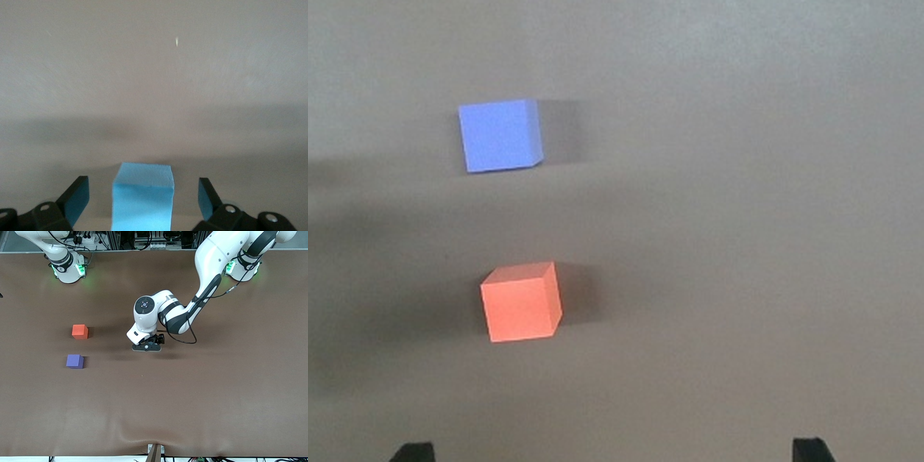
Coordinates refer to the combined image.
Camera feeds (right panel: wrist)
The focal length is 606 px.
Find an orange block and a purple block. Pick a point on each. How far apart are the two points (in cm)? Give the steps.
Orange block: pixel (522, 303), depth: about 57.7 cm
Purple block: pixel (497, 136), depth: about 54.3 cm
Offset across the image: about 15.5 cm
Depth offset = 57.7 - 54.3 = 3.4 cm
Straight-line distance = sqrt(offset across the image^2 + depth offset^2) = sqrt(15.5^2 + 3.4^2) = 15.9 cm
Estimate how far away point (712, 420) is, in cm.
67.0
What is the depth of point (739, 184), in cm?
60.8
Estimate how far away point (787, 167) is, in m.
0.60
